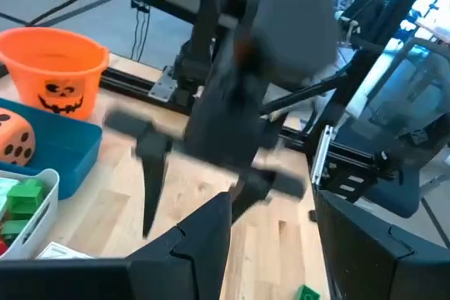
Query: How far does the die at [7, 137] sit from the gripper fingertips? Roughly is fine. Spell it out.
Result: Four hundred forty-three millimetres
